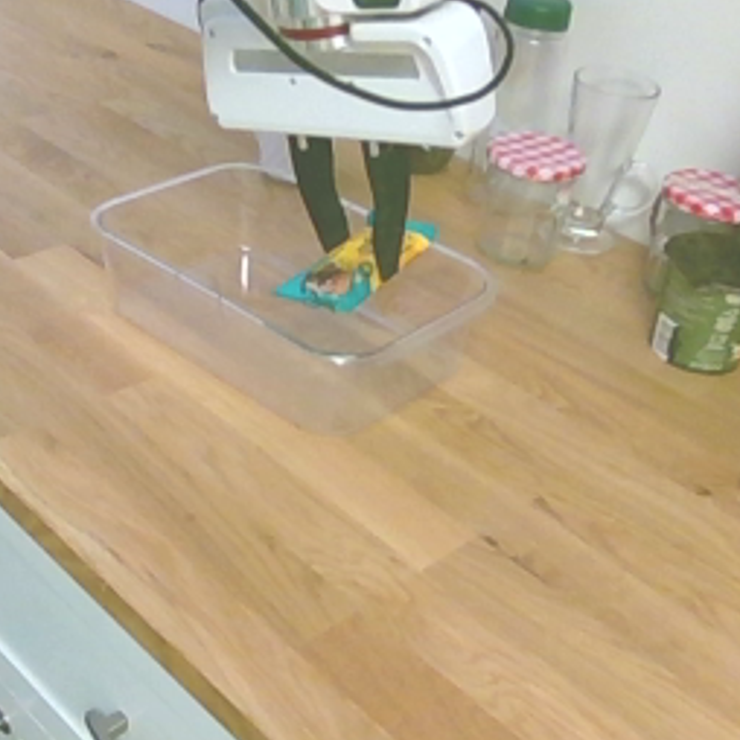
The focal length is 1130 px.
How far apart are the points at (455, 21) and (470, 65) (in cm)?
2.5
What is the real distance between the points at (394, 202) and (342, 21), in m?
0.119
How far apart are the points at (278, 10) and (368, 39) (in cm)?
5.4
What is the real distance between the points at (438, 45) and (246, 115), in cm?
16.3
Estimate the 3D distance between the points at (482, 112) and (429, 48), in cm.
5.2
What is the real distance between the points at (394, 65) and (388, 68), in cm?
0.5
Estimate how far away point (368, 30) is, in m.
0.632
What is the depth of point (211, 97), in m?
0.746
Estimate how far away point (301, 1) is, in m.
0.634
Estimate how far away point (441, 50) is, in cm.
61.6
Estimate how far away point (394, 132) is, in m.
0.671
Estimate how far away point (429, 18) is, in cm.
61.4
